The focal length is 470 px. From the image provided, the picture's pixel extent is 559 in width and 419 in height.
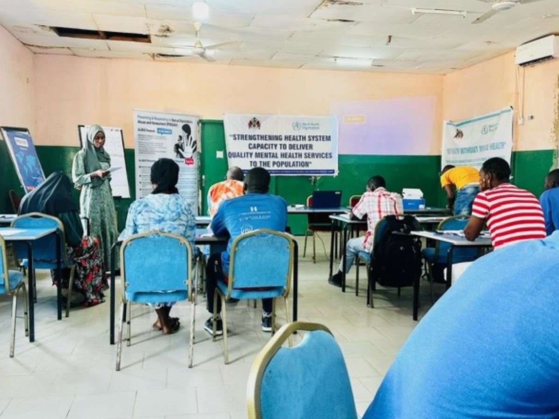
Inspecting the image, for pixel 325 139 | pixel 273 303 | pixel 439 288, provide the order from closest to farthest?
pixel 273 303 < pixel 439 288 < pixel 325 139

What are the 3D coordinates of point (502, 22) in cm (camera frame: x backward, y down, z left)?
(-562, -222, -264)

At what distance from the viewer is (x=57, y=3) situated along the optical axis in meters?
5.15

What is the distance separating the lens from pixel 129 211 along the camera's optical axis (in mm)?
3183

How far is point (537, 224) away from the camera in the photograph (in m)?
3.07

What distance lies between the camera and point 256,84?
8.05 meters

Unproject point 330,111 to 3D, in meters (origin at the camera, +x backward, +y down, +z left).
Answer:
(-8.34, -1.72, -0.90)

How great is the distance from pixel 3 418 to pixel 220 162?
6081 mm

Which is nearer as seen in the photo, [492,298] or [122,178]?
[492,298]

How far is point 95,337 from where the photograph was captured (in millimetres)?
3359

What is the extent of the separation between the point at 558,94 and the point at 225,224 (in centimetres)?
507

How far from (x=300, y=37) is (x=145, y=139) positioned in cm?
291

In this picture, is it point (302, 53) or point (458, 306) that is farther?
point (302, 53)

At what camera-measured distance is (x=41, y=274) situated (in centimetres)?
538

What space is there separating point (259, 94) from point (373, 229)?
4556 mm

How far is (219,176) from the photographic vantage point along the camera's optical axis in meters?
8.03

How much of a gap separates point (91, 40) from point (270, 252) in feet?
16.5

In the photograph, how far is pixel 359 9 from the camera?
17.4ft

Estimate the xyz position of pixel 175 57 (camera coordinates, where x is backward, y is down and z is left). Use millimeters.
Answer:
(-7422, -2406, 1647)

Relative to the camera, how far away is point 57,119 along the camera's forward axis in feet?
24.0

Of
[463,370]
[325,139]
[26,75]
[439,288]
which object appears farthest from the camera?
[325,139]

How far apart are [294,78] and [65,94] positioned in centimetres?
376
